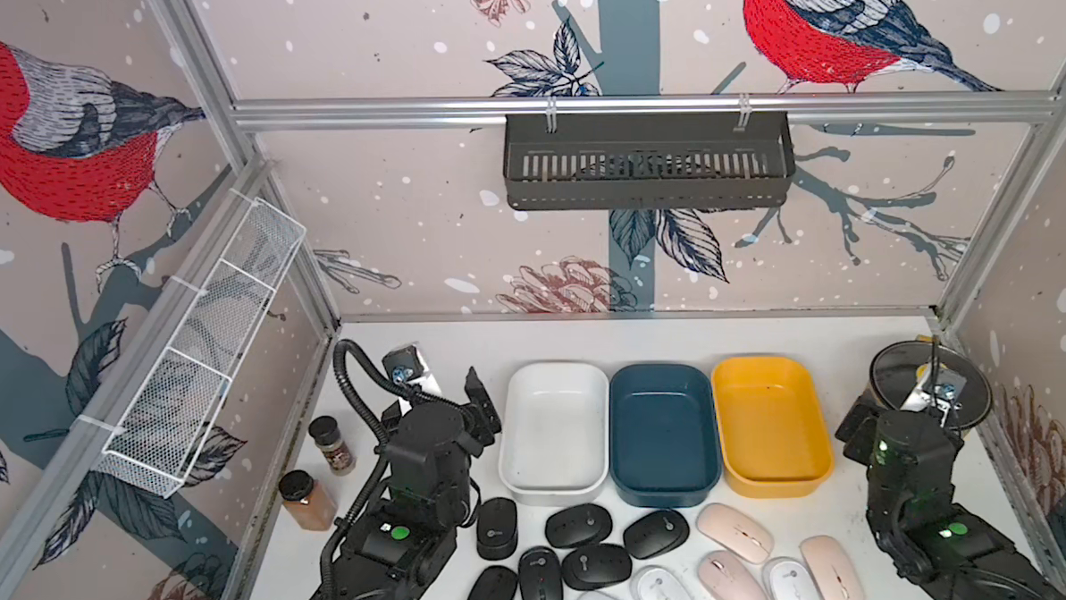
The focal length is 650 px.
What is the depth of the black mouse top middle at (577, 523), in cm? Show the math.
Opposite edges: (543, 523), (611, 523)
Actual size: about 9.9 cm
Apparent size = 611 - 543 = 68 px
Distance = focal length * actual size / apparent size = 650 * 9.9 / 68 = 94.6 cm
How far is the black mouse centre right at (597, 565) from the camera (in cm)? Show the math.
Opposite edges: (561, 565), (633, 565)
Actual size: about 10.1 cm
Apparent size = 633 - 561 = 72 px
Distance = focal length * actual size / apparent size = 650 * 10.1 / 72 = 91.2 cm
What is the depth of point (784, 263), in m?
1.202
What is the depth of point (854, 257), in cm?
118.8
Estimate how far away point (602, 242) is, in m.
1.164
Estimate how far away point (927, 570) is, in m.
0.586
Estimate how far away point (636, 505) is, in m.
0.969
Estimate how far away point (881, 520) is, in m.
0.658
